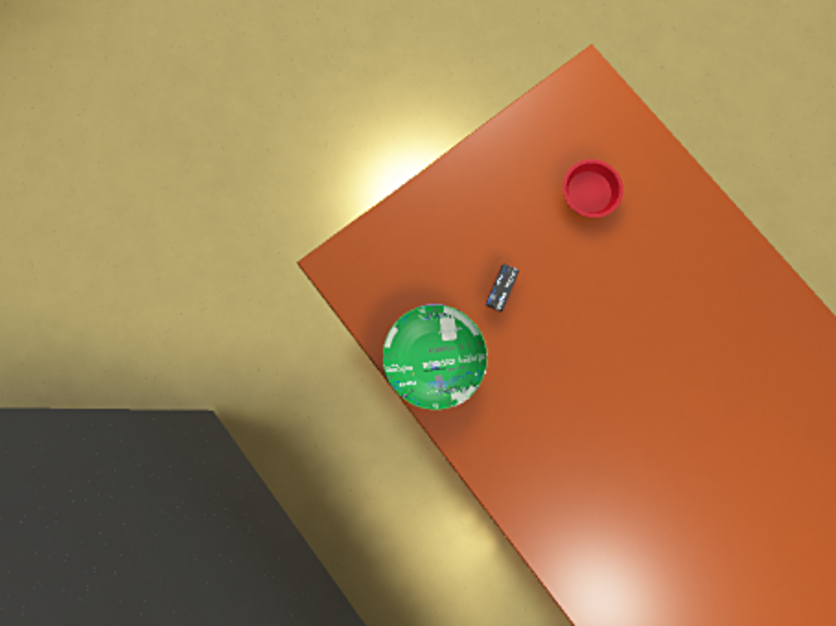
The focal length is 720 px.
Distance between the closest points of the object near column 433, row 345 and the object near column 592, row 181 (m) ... 0.20
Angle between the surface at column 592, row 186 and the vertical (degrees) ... 90
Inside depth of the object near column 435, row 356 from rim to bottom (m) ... 0.03
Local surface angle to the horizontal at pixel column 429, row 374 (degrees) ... 2
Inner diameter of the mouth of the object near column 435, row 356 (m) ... 0.13
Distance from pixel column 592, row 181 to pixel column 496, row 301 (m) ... 0.21
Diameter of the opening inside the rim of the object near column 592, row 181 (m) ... 0.07
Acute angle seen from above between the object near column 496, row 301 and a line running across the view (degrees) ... 67
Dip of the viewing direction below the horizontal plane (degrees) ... 82
